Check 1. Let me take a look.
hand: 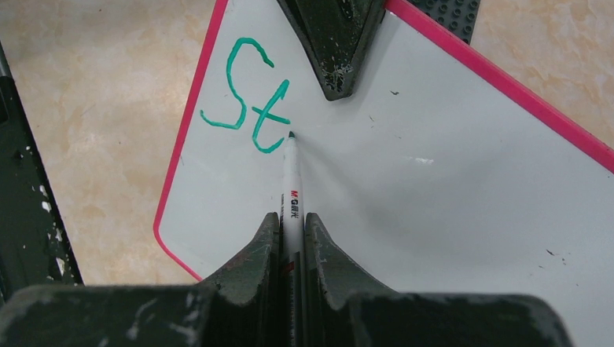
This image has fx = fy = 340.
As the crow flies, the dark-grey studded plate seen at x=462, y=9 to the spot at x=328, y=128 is 308 mm.
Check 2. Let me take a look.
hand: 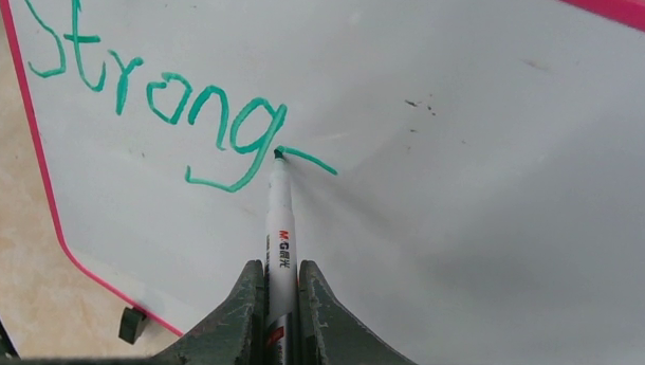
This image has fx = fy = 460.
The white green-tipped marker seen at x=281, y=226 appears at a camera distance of 147 mm.
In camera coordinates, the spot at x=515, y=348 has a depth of 175 mm.
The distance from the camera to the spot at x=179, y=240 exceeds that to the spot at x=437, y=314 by 68 mm.
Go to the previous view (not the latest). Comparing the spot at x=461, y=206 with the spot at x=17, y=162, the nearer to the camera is the spot at x=461, y=206.
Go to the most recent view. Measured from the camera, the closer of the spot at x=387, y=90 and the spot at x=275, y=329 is the spot at x=275, y=329.
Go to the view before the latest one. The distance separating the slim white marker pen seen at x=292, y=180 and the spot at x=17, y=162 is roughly 341 mm.
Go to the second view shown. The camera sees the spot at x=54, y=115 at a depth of 245 mm.
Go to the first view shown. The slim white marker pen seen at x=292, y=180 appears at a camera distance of 150 mm.
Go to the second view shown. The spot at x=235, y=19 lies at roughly 164 mm from the camera.
